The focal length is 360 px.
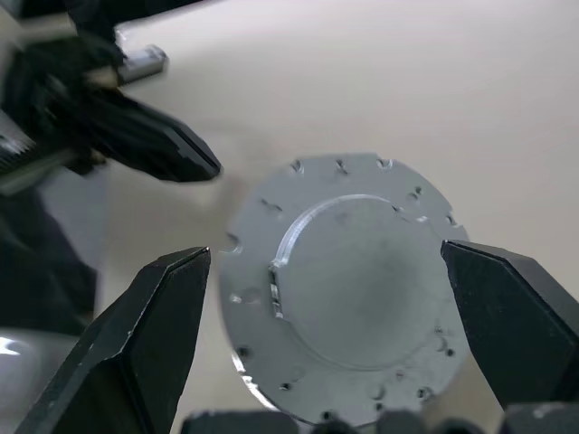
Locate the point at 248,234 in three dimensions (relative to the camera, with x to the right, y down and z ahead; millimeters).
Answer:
(-11, 5, 104)

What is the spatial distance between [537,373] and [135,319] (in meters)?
0.073

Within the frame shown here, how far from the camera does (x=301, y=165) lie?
0.112 m

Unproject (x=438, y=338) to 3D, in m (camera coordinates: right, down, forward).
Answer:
(0.047, 0.037, 0.108)

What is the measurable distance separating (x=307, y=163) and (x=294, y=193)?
0.011m

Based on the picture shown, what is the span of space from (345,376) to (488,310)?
42mm

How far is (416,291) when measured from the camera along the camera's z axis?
109mm

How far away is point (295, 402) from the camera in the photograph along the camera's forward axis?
0.093 meters

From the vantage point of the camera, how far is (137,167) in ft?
0.566

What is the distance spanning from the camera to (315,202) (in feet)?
0.362

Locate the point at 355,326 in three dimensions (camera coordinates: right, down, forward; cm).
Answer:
(2.0, 3.2, 10.2)

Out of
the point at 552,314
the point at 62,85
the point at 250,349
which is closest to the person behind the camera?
the point at 552,314

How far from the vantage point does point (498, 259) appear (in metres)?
0.079

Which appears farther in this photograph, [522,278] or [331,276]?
[331,276]

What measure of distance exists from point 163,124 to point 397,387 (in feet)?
0.452

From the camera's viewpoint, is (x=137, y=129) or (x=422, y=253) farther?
(x=137, y=129)

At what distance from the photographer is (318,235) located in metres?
0.104

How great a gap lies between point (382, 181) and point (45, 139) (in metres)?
0.154

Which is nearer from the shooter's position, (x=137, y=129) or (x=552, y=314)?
(x=552, y=314)

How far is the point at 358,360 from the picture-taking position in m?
0.100

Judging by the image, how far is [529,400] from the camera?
0.214 ft

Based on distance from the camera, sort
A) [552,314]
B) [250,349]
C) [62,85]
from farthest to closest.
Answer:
[62,85] > [250,349] > [552,314]

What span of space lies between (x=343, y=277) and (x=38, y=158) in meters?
0.154
